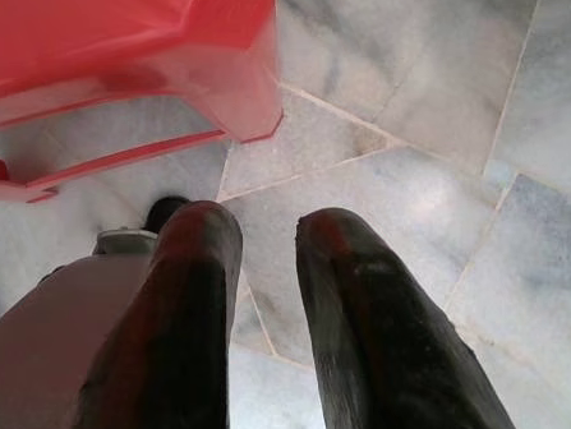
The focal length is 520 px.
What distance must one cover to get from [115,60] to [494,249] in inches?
23.47

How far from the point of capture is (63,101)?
0.204 m

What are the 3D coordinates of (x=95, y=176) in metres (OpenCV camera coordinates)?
(-0.231, -0.045, 0.607)

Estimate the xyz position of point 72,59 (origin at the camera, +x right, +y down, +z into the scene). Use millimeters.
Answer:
(-78, -57, 182)

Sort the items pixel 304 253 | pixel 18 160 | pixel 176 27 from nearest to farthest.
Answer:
1. pixel 304 253
2. pixel 176 27
3. pixel 18 160

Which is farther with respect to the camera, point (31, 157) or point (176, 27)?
point (31, 157)

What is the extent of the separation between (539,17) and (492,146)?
16.5cm

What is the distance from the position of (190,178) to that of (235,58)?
40.3cm

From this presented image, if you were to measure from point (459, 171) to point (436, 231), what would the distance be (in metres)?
0.080

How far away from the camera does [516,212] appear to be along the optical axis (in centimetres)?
66.9

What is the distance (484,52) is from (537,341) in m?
0.376

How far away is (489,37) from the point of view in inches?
24.98

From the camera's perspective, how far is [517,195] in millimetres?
667

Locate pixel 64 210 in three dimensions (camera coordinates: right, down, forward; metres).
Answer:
(-0.269, -0.005, 0.608)

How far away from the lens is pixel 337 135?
2.070 ft

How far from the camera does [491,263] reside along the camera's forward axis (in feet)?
2.214

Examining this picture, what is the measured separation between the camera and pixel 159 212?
613mm

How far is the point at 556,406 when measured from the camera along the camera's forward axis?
2.343ft

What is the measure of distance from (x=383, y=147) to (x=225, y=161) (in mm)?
195

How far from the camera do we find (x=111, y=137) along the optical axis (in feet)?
1.976

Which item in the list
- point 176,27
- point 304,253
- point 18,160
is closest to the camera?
point 304,253

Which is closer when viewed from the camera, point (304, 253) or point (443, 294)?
point (304, 253)

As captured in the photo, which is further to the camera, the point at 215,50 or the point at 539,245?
the point at 539,245
